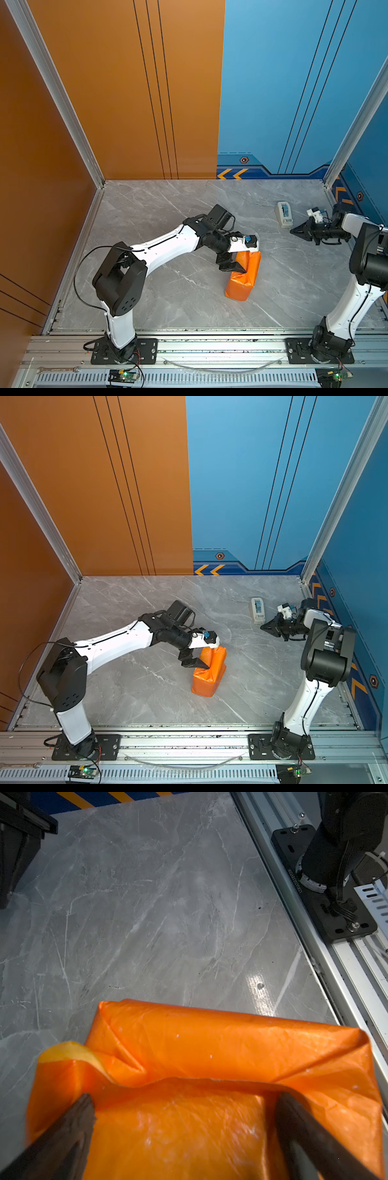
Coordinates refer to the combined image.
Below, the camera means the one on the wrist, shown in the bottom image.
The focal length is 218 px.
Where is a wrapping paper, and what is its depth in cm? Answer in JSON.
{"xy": [219, 1047], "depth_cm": 11.1}
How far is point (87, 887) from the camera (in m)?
0.321
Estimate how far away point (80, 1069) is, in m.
0.088
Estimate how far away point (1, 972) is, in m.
0.271
